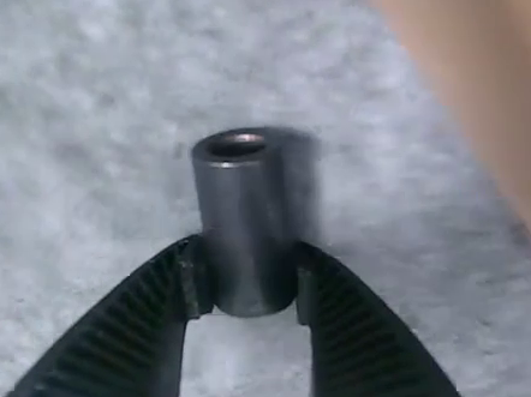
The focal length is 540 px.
Tell me how wide the dark grey sleeve is. Round it.

About 2 cm.

Measure the dark grey sleeve for me, longest side. Round it.

Somewhere around 4 cm.

